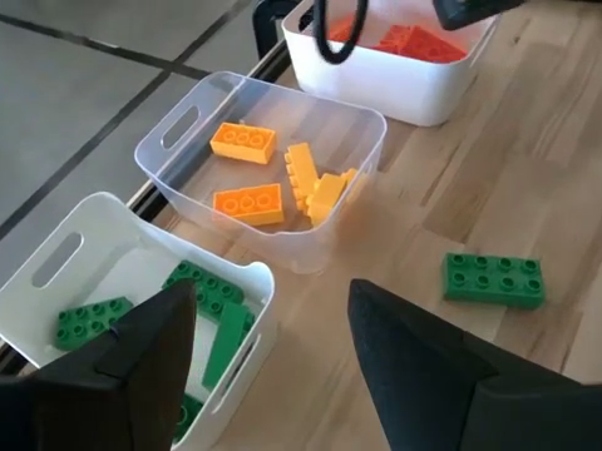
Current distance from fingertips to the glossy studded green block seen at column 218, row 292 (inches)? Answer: 9.3 in
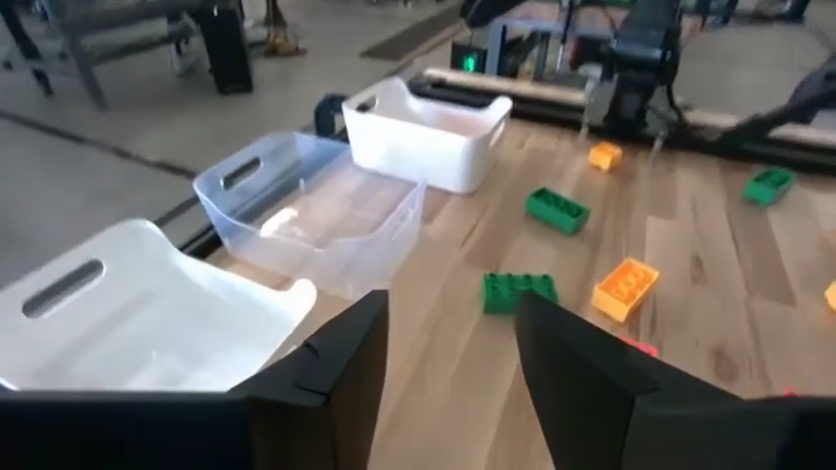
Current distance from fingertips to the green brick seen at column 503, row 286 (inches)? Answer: 10.8 in
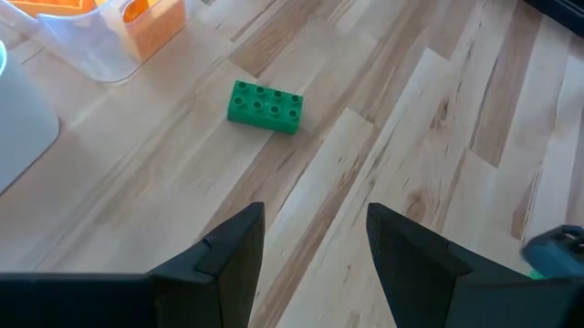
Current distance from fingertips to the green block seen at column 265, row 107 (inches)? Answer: 6.8 in
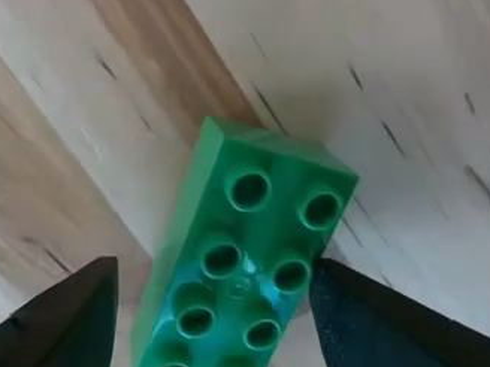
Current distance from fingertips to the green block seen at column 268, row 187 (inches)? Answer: 1.0 in
